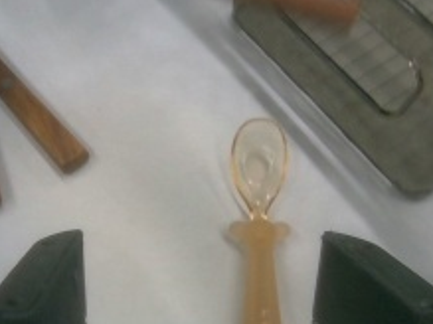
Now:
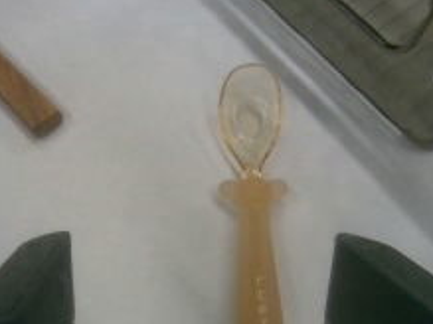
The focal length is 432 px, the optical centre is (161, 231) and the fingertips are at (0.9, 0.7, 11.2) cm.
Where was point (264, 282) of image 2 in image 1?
[268, 315]
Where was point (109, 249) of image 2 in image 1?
[128, 278]
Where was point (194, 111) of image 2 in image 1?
[208, 156]
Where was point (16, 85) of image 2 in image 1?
[49, 126]
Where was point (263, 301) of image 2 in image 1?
out of view
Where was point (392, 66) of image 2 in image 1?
[384, 125]
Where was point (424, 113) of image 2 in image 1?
[410, 168]
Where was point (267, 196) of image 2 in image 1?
[272, 237]
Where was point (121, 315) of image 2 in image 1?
out of view
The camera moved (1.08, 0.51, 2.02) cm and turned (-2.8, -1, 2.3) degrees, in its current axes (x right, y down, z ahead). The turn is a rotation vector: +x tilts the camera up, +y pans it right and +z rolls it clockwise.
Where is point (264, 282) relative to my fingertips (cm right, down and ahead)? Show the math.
Match in image 1: (268, 315)
Lens distortion: small
Without the rotation = (268, 315) rotated by (2.8, 1, -2.3) degrees = (278, 289)
Shift in x = 278 - 264 = 14 px
Pixels from centre = 278 - 161 = 117 px
Depth = (focal length * move right - pixels from centre * move ahead) / shift = (432 * 1.08 - 117 * 2.02) / 14 = (466.56 - 236.34) / 14 = 230.22 / 14 = 16.4 cm
Right of the camera = (x - centre x) * depth / focal length = (264 - 161) * 16.4 / 432 = 3.9 cm
Down from the camera = (y - centre y) * depth / focal length = (282 - 231) * 16.4 / 432 = 1.9 cm
From the fingertips = (right, down, depth) - fingertips = (3.9, 1.9, 16.4) - (0.9, 0.7, 11.2) = (3.0, 1.2, 5.2) cm
Between the fingers? no
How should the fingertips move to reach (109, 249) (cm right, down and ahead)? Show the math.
Match in image 1: (128, 278)
Lens distortion: small
Without the rotation = (128, 278) rotated by (2.8, 1, -2.3) degrees = (137, 258)
Shift in x = 137 - 109 = 28 px
Pixels from centre = 137 - 161 = -24 px
Depth = (focal length * move right - pixels from centre * move ahead) / shift = (432 * 1.08 - (-24) * 2.02) / 28 = (466.56 - (-48.48)) / 28 = 515.04 / 28 = 18.4 cm
Right of the camera = (x - centre x) * depth / focal length = (109 - 161) * 18.4 / 432 = -2.2 cm
Down from the camera = (y - centre y) * depth / focal length = (249 - 231) * 18.4 / 432 = 0.8 cm
From the fingertips = (right, down, depth) - fingertips = (-2.2, 0.8, 18.4) - (0.9, 0.7, 11.2) = (-3.1, 0.1, 7.2) cm
Between the fingers? no
